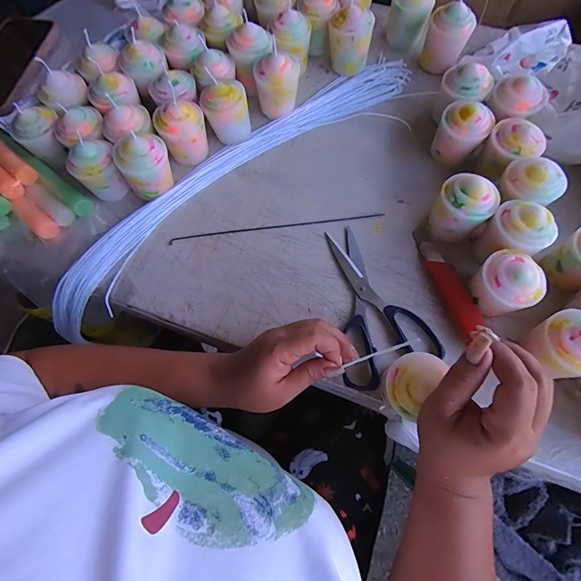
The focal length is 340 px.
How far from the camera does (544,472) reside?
315mm

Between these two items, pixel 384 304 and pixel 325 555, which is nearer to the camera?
pixel 325 555

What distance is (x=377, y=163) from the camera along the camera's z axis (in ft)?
1.441

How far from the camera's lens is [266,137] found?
0.452 m

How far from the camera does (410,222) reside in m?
0.408

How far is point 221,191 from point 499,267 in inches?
12.75

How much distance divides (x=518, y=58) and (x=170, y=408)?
580 mm

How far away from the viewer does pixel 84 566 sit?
15.9 centimetres

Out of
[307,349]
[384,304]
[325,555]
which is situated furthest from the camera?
[384,304]

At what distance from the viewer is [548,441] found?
317 mm

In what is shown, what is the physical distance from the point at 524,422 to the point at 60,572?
0.256 m

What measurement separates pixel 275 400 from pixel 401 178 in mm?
315

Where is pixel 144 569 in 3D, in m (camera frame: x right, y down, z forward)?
(-0.073, 0.138, 0.168)

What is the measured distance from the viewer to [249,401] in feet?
0.976

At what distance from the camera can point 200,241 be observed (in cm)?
40.6

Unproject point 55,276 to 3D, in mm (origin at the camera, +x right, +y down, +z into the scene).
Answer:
(-279, -16, 402)

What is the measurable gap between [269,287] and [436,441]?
8.64 inches

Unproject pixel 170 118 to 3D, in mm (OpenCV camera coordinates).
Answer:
(-137, -198, 389)

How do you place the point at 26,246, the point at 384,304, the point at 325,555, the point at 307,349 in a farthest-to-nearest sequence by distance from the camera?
the point at 26,246 > the point at 384,304 > the point at 307,349 > the point at 325,555

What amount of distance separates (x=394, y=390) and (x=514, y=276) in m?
0.154

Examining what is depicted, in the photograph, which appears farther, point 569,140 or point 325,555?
point 569,140

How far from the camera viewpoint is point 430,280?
1.241ft

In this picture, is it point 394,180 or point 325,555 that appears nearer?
point 325,555
